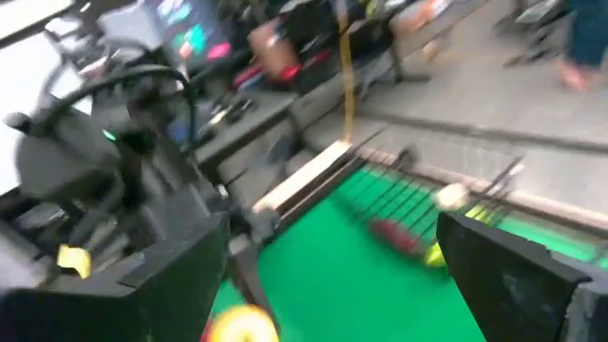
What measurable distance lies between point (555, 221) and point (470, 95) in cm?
259.2

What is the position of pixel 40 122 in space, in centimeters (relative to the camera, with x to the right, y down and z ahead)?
(-21.2, -3.9, 24.0)

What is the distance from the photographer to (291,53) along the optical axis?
2582 mm

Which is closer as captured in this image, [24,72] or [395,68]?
[24,72]

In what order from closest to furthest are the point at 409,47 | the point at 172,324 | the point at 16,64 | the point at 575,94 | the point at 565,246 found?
the point at 172,324
the point at 565,246
the point at 575,94
the point at 16,64
the point at 409,47

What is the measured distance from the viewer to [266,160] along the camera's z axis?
3.10m

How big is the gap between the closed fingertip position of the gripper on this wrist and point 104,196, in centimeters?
23.1

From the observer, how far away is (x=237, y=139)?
100.1 centimetres

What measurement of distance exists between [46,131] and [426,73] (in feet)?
12.11

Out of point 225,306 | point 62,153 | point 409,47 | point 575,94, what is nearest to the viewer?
point 62,153

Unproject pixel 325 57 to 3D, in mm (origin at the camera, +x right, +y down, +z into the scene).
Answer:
(138, -995, 2682)

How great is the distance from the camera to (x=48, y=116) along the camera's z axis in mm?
242

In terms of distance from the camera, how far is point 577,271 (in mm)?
64

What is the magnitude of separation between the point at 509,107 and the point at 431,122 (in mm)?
566

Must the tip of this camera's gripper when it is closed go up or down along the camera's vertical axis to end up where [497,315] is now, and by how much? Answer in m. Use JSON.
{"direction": "down", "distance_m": 0.019}

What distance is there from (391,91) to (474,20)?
6.468 ft

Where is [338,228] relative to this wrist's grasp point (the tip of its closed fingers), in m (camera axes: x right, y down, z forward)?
(0.053, 0.105, 0.563)

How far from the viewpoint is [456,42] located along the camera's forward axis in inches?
151.72

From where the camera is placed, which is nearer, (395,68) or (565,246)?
(565,246)

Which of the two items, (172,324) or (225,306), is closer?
(172,324)

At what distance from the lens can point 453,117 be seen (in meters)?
2.55

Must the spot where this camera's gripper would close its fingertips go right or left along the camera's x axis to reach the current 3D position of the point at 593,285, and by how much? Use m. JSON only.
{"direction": "right", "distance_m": 0.043}

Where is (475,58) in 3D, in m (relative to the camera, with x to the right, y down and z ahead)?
(1.780, -1.215, 3.284)

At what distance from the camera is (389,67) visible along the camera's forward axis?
3.90 meters

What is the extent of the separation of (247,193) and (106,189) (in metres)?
2.46

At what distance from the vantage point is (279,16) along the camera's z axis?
2.44 m

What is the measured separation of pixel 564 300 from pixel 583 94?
9.115 feet
